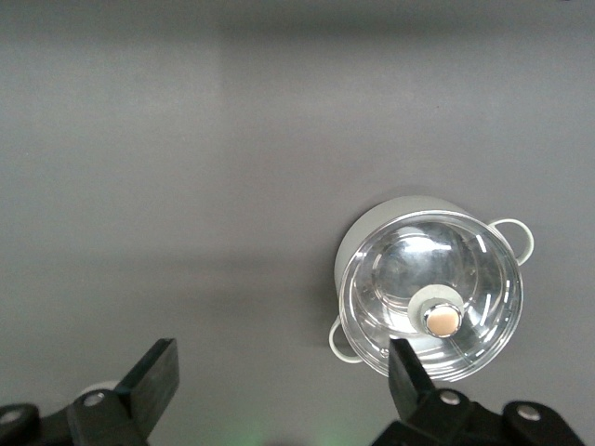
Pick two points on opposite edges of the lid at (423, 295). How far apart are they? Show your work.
True span ≈ 24.1 cm
Opposite edges: (339, 295), (522, 295)
Apparent span = 522 - 339 = 183 px
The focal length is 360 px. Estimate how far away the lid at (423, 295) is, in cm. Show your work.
Distance = focal length · true span / apparent span = 360 · 24.1 / 183 = 47.4 cm
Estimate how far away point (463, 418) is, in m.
0.096
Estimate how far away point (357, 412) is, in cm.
66.8
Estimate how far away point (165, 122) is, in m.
0.581
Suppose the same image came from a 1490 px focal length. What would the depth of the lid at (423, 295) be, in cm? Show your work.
Distance = focal length · true span / apparent span = 1490 · 24.1 / 183 = 196.2 cm
